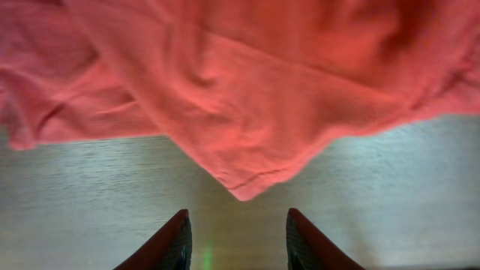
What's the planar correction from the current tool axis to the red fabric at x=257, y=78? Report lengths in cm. 1 cm to the right and 4 cm up.
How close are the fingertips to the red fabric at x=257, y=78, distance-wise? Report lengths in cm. 8 cm.
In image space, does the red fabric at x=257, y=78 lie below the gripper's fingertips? No.
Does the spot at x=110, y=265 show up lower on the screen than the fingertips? Yes.
